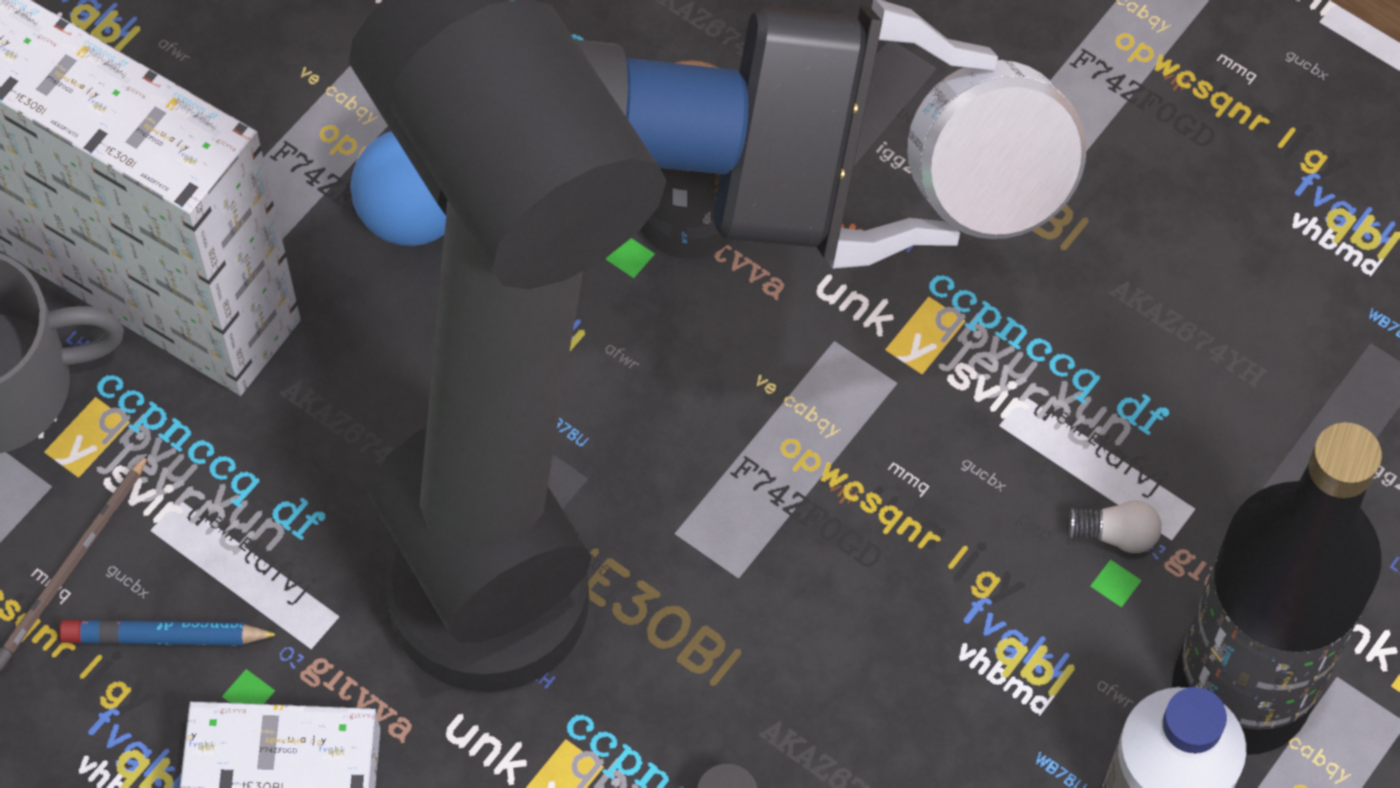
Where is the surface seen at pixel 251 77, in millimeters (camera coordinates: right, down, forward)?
(-265, -187, 1880)

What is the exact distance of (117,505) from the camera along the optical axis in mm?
1753

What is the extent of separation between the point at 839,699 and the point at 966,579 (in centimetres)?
10.0

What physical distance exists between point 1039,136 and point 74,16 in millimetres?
640

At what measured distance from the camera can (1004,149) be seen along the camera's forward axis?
156.9 cm

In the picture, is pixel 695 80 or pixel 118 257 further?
pixel 118 257

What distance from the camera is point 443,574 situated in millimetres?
1604

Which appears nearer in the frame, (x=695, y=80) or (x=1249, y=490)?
(x=695, y=80)

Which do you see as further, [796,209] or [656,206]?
[796,209]

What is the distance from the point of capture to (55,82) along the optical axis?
163.1cm

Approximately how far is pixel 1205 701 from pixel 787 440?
320mm

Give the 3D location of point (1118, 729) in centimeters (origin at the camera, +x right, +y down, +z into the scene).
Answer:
(22.4, 18.0, 170.4)

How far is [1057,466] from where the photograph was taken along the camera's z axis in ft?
5.813

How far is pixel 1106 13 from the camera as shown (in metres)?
1.903

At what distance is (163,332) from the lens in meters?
1.775

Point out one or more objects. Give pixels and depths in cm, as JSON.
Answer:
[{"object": "mug", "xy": [39, 354], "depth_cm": 172.2}, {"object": "bottle", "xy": [1178, 743], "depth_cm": 155.8}]

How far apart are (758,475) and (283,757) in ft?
1.012

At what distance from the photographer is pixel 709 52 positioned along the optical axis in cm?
188.9
